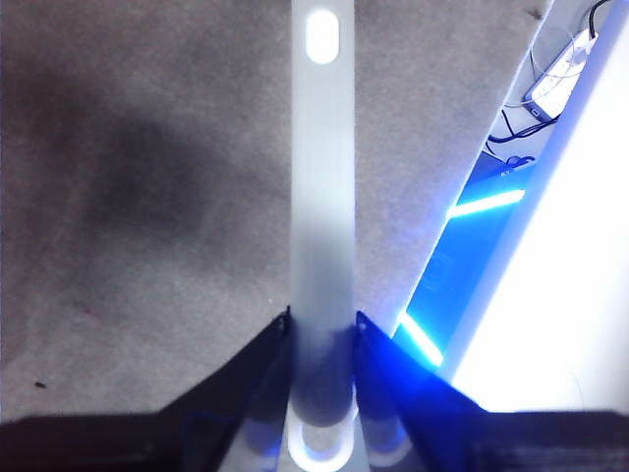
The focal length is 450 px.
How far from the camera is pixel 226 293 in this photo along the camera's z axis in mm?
229

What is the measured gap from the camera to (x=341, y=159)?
11.2 cm

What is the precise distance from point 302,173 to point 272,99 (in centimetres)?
12.8

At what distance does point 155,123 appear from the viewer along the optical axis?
22.2 cm

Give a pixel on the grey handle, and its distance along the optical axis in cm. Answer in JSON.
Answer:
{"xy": [323, 177], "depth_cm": 11.2}

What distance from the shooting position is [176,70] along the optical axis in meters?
0.222

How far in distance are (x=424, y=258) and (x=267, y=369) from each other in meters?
0.158

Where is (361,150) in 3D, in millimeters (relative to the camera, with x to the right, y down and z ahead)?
(20, -45, 233)

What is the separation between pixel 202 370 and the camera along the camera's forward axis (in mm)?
229

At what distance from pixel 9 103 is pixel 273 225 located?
139mm

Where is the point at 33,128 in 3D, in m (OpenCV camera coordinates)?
(-0.139, -0.052, 0.216)

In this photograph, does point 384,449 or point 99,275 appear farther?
point 99,275

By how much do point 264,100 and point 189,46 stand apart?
0.045 m

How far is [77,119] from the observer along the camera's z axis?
0.218 metres

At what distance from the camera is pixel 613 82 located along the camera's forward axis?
24.7 cm

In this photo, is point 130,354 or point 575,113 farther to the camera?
point 575,113

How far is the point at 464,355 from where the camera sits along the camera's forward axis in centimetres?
24.7

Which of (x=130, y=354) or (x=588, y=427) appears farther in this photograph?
(x=130, y=354)
